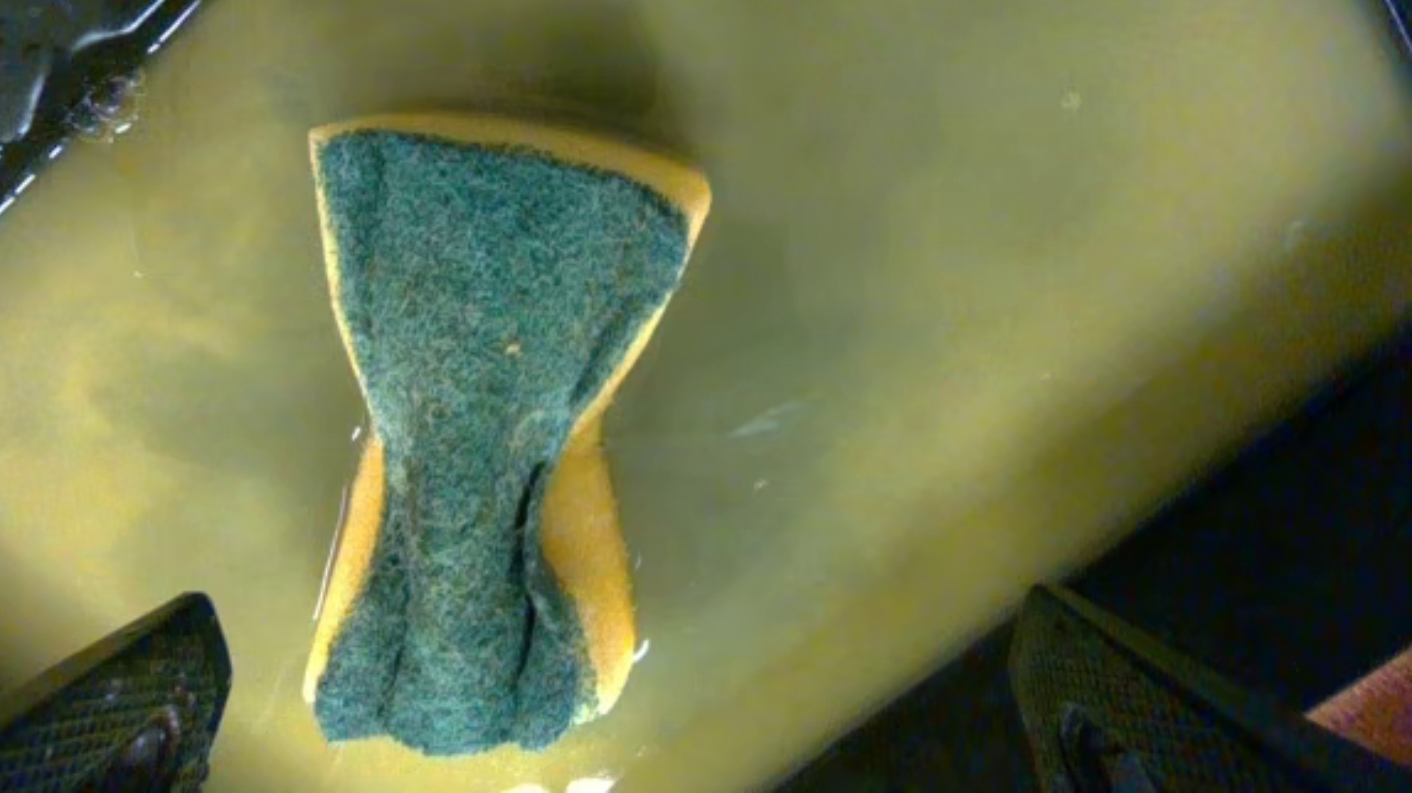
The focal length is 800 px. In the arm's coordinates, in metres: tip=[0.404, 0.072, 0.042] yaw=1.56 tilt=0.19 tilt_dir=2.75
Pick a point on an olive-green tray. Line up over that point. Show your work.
Olive-green tray: at (994, 200)
Spot straight below the gripper: (602, 488)
Offset right in the picture ≈ 0.065 m
Offset up in the picture ≈ 0.048 m
Picture right, in the arm's axes = (cos(yaw), sin(yaw)) = (cos(1.56), sin(1.56)) = (0.011, 1.000)
Picture up, in the arm's axes = (-sin(yaw), cos(yaw)) = (-1.000, 0.011)
Move = offset right × picture right + offset up × picture up = 0.065 × (0.011, 1.000) + 0.048 × (-1.000, 0.011) = (-0.047, 0.066) m
New position = tip + move = (0.404, 0.072) + (-0.047, 0.066) = (0.357, 0.138) m
Distance to move = √((-0.047)² + 0.066²) = 0.081 m
Lined up before moving (within 0.02 m)? 0.081 ≥ 0.02, so no
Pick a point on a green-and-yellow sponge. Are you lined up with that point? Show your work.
Green-and-yellow sponge: at (481, 439)
Spot straight below the gripper: (602, 488)
Offset right in the picture ≈ -0.017 m
Offset up in the picture ≈ 0.017 m
Picture right, in the arm's axes = (cos(yaw), sin(yaw)) = (cos(1.56), sin(1.56)) = (0.011, 1.000)
Picture up, in the arm's axes = (-sin(yaw), cos(yaw)) = (-1.000, 0.011)
Move = offset right × picture right + offset up × picture up = -0.017 × (0.011, 1.000) + 0.017 × (-1.000, 0.011) = (-0.017, -0.017) m
New position = tip + move = (0.404, 0.072) + (-0.017, -0.017) = (0.387, 0.055) m
Distance to move = √((-0.017)² + (-0.017)²) = 0.024 m
Lined up (within 0.02 m)? 0.024 ≥ 0.02, so no
